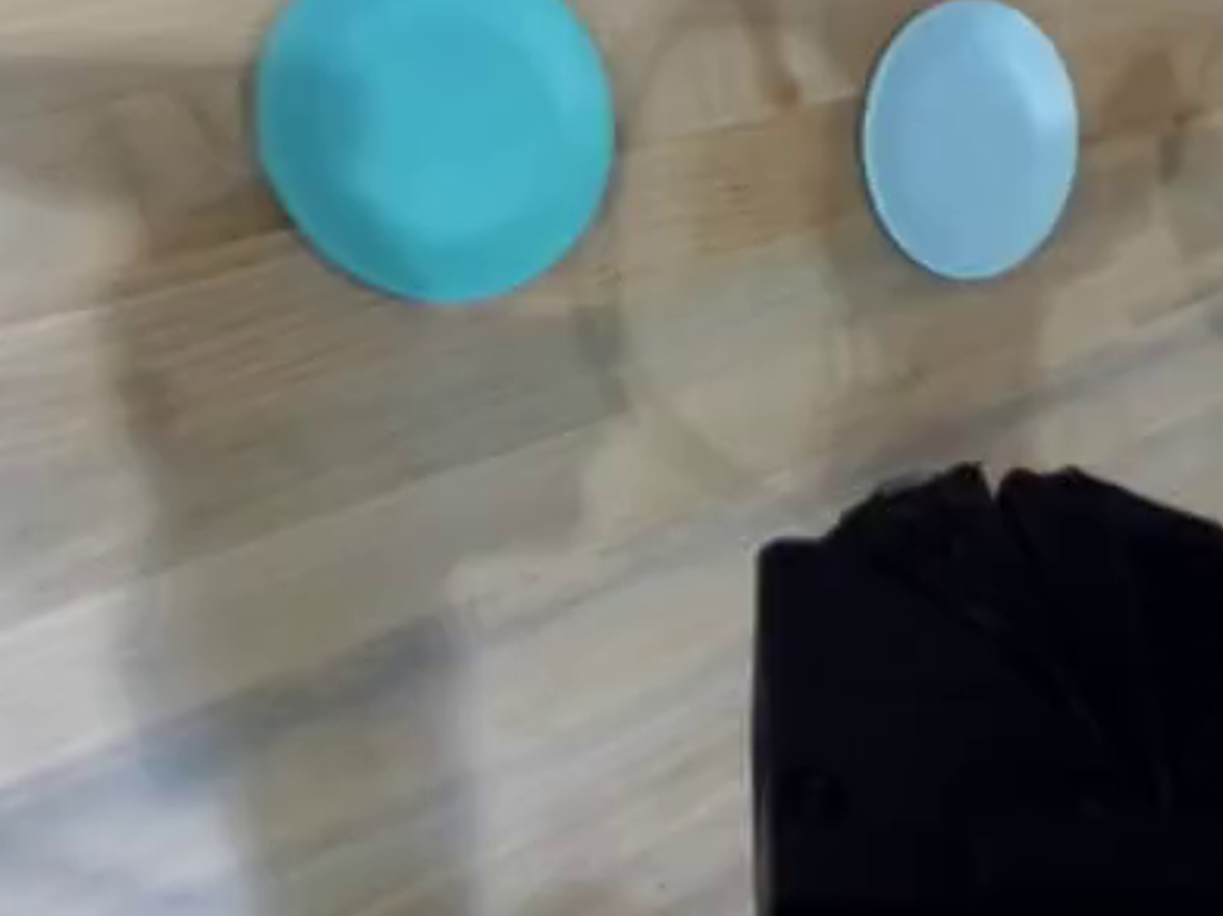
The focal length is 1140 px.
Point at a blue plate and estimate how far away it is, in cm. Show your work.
Location: (437, 105)
Edge pixels: (258, 119), (613, 119)
Size in pixels = 613 - 258 = 355 px
Real size ≈ 11.4 cm
Distance from the camera = focal length × real size / size in pixels = 1140 × 11.4 / 355 = 36.6 cm
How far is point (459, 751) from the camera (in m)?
0.406
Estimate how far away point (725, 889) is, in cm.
47.2
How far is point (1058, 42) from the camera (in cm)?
50.3
